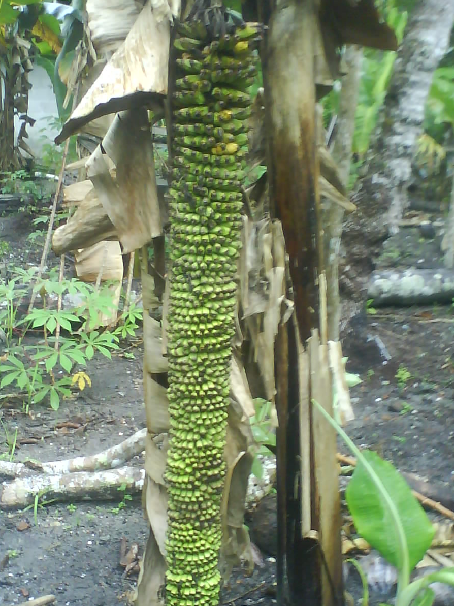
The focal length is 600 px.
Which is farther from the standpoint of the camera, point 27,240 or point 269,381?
point 27,240

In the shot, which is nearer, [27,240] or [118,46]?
[118,46]

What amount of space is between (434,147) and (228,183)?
7.59ft

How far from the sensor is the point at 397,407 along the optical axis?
2129 millimetres

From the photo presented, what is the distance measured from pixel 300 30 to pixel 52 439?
1.75 metres

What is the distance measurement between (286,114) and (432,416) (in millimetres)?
1447

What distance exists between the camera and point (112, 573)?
1442 mm

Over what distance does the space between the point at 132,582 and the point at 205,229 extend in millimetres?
1016

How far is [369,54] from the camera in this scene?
2.48 meters

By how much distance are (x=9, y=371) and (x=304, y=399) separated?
188 centimetres

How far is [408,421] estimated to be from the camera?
2037 millimetres

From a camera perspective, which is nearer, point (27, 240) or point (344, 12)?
point (344, 12)

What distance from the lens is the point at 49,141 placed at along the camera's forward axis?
582 centimetres

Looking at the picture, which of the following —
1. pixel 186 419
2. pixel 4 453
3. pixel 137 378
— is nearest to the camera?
pixel 186 419

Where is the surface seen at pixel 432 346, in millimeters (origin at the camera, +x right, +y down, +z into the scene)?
(811, 174, 2395)

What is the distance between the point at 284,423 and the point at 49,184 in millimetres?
4584

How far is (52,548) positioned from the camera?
60.4 inches

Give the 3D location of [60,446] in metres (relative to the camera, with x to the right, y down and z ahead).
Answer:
(-0.60, 0.52, 2.14)

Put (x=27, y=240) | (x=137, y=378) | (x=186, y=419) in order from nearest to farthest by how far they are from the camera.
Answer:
1. (x=186, y=419)
2. (x=137, y=378)
3. (x=27, y=240)

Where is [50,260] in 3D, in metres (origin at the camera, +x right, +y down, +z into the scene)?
(-1.19, -0.29, 4.06)

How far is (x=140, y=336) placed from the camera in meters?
3.23

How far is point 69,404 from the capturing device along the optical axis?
2.49 meters

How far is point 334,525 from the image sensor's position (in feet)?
3.28
